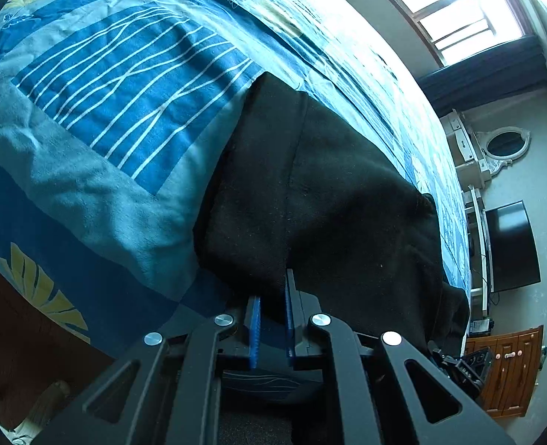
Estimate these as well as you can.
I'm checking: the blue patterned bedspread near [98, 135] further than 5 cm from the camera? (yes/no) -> Yes.
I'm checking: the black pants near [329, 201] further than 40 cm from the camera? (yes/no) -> No.
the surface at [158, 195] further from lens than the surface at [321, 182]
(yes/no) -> No.
